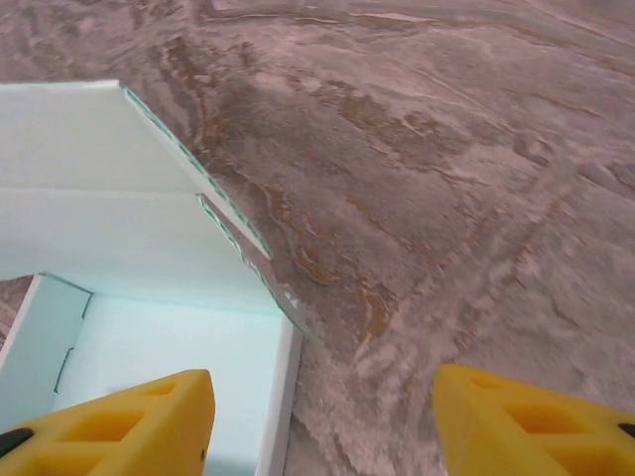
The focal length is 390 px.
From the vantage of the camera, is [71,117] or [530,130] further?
[530,130]

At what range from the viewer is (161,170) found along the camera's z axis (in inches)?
3.91

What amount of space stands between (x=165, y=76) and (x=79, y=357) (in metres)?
0.23

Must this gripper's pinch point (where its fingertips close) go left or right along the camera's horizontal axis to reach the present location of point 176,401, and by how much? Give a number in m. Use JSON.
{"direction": "left", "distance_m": 0.029}

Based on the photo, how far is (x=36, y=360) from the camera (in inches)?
8.62

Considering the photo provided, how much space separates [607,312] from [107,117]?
0.808 feet

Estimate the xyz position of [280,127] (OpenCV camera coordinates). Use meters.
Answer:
(-0.029, -0.083, 0.290)

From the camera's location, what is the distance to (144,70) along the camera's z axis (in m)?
0.34

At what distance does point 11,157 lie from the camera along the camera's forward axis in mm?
104

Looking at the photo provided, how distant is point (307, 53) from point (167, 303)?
0.22m

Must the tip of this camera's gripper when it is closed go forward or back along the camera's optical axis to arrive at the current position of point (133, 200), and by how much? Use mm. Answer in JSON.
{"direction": "forward", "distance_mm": 25}

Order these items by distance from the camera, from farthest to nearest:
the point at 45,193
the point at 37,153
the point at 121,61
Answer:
the point at 121,61
the point at 45,193
the point at 37,153

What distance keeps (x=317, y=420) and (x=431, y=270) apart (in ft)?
0.35

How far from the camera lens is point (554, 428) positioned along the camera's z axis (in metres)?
0.07

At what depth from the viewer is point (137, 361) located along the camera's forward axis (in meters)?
0.23

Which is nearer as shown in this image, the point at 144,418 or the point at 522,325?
the point at 144,418

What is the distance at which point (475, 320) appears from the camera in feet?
0.71

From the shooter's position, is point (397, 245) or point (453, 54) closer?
point (397, 245)

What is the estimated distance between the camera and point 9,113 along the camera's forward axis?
8.7cm

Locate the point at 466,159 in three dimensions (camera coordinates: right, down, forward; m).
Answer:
(0.098, -0.053, 0.257)

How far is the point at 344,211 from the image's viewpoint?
0.26 meters

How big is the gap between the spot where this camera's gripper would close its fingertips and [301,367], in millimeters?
133

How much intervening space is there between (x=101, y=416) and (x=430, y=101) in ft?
0.90

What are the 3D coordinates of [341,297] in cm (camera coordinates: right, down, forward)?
(1.4, 3.5, 23.3)

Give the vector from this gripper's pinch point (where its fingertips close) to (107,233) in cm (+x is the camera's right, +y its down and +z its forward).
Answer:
(-8.2, -3.7, 5.3)

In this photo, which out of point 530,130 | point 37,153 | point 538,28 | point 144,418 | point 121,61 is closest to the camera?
point 144,418

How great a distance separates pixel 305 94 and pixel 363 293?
0.16 meters
